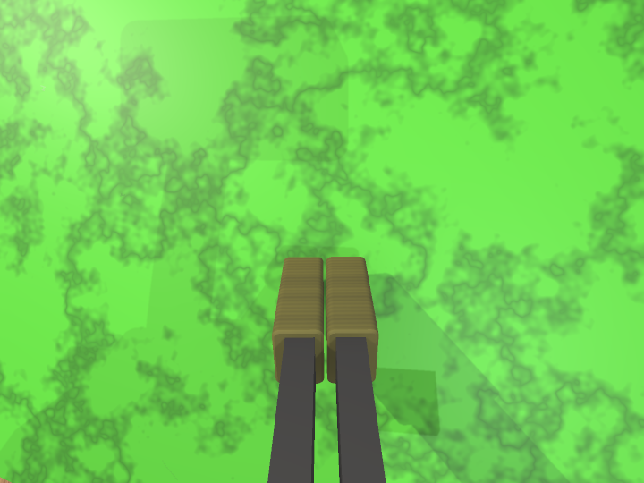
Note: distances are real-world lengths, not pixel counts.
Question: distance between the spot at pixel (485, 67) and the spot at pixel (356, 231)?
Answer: 5.5 cm.

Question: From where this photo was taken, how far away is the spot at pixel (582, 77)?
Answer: 10.2 cm.

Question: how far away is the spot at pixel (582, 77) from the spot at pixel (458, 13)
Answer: 3.6 cm.

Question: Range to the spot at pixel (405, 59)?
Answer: 10.8 cm.

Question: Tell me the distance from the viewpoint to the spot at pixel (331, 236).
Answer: 11.1 cm.

